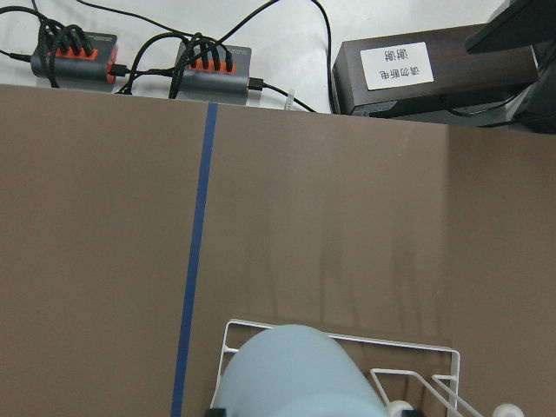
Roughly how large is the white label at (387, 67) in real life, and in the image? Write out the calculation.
Physical size ≈ 8.0 cm
Edges: (364, 71), (429, 61)
Size in the image = √((429 − 364)² + (71 − 61)²) = 66 px
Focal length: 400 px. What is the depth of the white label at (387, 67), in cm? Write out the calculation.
Depth = focal length × physical size / size in the image = 400 × 8.0 / 66 = 48.5 cm
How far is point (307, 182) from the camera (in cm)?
41.5
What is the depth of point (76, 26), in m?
0.46
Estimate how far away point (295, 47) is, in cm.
54.2
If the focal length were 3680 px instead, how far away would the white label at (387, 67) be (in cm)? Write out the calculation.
Depth = focal length × physical size / size in the image = 3680 × 8.0 / 66 = 446.1 cm
